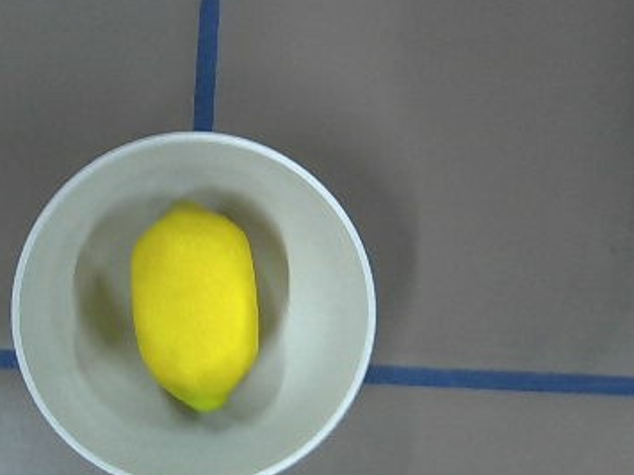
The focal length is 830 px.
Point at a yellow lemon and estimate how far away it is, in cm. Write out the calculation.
Pixel: (193, 265)
Opposite edges: (195, 203), (195, 408)
Size in pixels = 408 - 203 = 205 px
Physical size ≈ 9.2 cm
Distance = focal length * physical size / size in pixels = 830 * 9.2 / 205 = 37.2 cm
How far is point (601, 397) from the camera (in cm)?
41.2
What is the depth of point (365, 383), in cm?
41.3
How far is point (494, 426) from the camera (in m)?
0.413
